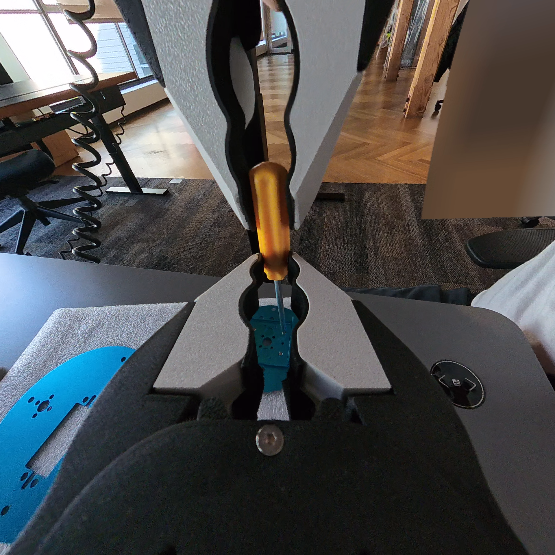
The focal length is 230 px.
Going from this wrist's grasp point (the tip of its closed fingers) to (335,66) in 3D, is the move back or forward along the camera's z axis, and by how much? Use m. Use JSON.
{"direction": "back", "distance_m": 0.081}

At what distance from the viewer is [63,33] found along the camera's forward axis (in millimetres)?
2960

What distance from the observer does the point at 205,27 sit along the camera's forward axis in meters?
0.072

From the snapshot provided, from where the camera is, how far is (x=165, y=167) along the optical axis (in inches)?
92.05

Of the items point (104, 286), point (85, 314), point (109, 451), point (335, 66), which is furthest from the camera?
point (104, 286)

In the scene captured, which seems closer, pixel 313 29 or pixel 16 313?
pixel 313 29

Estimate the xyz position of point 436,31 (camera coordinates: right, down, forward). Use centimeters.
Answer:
(155.6, -240.1, 227.7)

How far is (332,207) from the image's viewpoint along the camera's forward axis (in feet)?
5.332

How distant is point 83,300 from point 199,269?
1.052 meters

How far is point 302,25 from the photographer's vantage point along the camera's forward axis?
6.8 cm

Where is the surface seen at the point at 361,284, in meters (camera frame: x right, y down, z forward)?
(0.416, 0.032, 1.150)

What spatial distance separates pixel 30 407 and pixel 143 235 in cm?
159.1

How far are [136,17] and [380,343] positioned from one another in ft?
0.428

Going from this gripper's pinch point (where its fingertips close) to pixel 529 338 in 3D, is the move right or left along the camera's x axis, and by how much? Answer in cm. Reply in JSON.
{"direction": "right", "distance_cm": 22.5}

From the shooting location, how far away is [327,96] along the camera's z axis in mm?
77

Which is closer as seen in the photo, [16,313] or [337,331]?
[337,331]

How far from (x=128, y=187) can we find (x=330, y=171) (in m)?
1.688

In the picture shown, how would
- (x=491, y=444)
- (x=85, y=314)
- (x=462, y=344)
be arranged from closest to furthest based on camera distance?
(x=491, y=444) < (x=462, y=344) < (x=85, y=314)

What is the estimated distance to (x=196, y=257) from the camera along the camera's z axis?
53.92 inches

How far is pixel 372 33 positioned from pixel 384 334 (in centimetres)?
9.1

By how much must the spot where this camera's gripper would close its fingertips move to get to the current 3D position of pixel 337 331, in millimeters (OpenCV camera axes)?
(21, 33, -72)

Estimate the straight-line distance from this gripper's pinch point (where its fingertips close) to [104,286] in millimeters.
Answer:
242

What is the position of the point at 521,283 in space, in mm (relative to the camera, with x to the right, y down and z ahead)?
(261, 6, 249)

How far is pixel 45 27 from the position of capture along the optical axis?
281.9 centimetres

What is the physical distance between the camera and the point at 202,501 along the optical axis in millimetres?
42

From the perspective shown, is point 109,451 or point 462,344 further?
point 462,344
